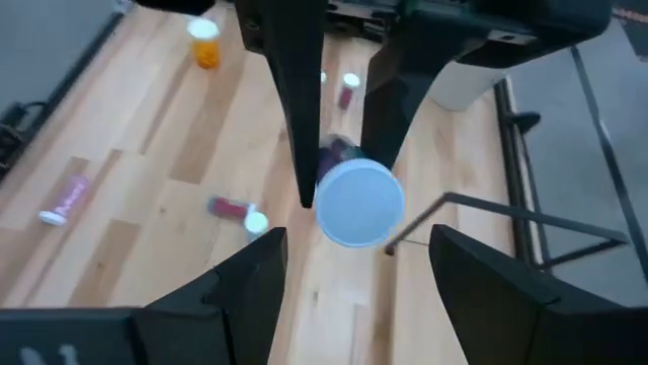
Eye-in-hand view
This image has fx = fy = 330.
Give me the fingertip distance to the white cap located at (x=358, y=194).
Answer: around 21 mm
